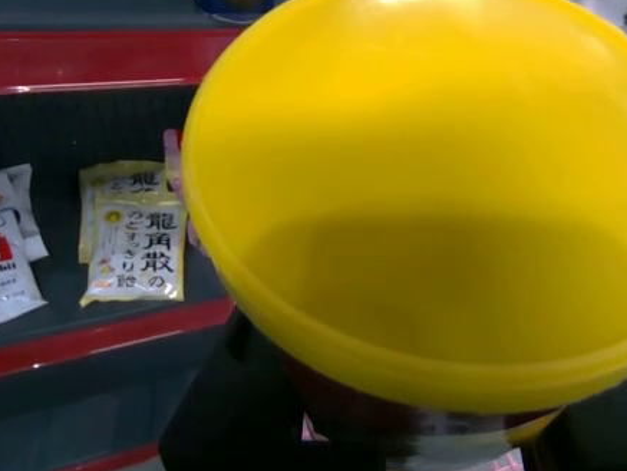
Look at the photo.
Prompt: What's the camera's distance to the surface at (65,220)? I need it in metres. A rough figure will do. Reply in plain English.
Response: From the viewpoint of this photo, the surface at (65,220) is 0.74 m away.

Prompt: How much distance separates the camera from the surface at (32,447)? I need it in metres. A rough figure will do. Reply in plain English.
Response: The distance between the lens and the surface at (32,447) is 0.91 m.

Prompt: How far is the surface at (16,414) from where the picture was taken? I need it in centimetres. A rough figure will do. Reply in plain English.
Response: The camera sees the surface at (16,414) at a depth of 94 cm.

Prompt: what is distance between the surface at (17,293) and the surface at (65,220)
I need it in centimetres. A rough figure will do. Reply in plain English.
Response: The surface at (17,293) and the surface at (65,220) sit about 14 cm from each other.

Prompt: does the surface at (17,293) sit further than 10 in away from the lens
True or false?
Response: true

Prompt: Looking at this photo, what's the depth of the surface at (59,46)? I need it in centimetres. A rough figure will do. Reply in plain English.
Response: Measured from the camera, the surface at (59,46) is 34 cm away.

